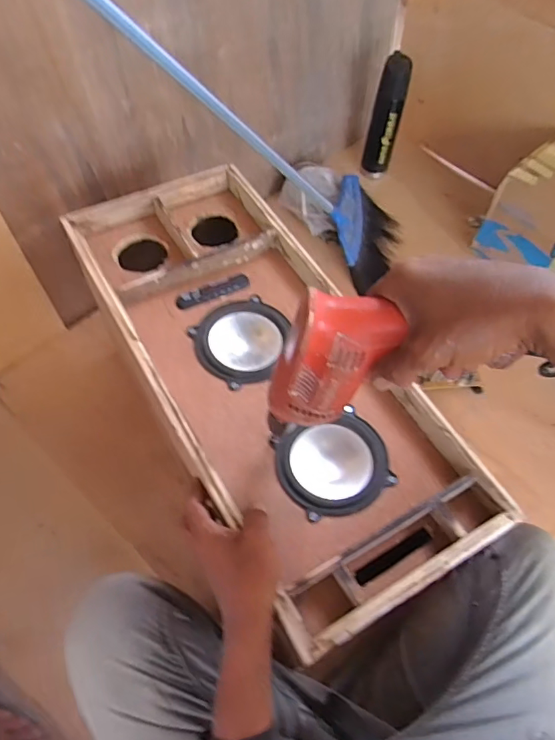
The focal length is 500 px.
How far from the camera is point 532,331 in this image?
289 mm

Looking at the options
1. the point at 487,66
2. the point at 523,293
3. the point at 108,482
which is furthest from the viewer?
the point at 487,66

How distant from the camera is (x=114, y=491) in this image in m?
0.795

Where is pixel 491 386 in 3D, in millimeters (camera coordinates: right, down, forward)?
(411, 36, 938)

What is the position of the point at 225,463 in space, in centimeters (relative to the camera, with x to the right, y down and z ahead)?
(-5.7, 10.7, 54.3)

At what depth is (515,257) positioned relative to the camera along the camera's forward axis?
1031mm

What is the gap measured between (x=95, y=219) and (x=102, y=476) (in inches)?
15.50

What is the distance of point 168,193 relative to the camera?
0.757 meters

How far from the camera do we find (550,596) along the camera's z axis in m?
0.569

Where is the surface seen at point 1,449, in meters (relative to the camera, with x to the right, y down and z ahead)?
(-0.455, 0.137, 0.821)

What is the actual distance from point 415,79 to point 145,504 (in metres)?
1.120

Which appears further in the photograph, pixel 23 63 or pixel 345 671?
pixel 23 63

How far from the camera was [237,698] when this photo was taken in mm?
402

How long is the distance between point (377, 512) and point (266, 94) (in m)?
0.835

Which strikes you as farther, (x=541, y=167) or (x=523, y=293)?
(x=541, y=167)

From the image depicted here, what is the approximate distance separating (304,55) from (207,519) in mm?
921

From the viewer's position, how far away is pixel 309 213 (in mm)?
1109

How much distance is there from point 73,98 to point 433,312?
0.681 m

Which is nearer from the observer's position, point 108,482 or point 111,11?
point 111,11

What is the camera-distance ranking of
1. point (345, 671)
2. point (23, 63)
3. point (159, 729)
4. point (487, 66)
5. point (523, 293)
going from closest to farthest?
point (523, 293)
point (159, 729)
point (345, 671)
point (23, 63)
point (487, 66)

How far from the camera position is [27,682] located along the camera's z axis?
2.137ft

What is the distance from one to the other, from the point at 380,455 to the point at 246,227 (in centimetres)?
40.4

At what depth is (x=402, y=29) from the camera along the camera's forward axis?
1152mm
